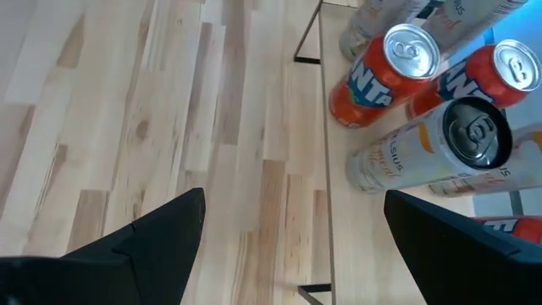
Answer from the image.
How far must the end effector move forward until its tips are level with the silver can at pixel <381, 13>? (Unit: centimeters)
around 23.1 cm
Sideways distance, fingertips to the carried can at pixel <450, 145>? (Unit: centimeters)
10.8 cm right
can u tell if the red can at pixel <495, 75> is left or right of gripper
right
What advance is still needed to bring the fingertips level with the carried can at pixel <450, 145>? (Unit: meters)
around 0.079 m
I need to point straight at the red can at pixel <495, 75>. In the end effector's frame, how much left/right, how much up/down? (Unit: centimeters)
19.4 cm right, 3.4 cm up
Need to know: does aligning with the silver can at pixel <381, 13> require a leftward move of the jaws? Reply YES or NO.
NO
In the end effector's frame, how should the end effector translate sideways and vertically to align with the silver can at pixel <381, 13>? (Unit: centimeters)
10.3 cm right, 9.2 cm up
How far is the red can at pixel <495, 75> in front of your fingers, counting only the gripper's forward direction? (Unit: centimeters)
around 16.6 cm
